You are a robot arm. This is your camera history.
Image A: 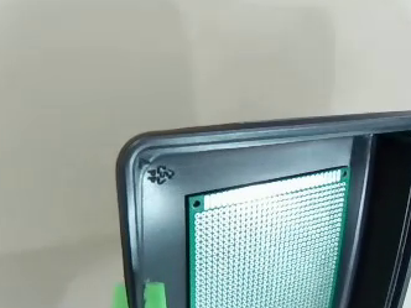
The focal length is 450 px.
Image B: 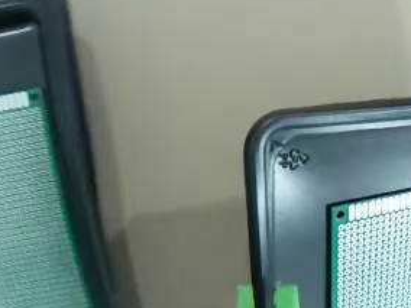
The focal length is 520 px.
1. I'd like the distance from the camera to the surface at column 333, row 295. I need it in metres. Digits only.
0.161
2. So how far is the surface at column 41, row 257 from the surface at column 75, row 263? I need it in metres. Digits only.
0.014
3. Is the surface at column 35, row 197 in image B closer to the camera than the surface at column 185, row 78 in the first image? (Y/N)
Y
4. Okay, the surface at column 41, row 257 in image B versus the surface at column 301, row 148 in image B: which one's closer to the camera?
surface at column 301, row 148 in image B
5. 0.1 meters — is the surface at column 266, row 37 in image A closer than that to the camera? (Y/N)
N
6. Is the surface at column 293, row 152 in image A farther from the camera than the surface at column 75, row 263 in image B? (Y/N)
N
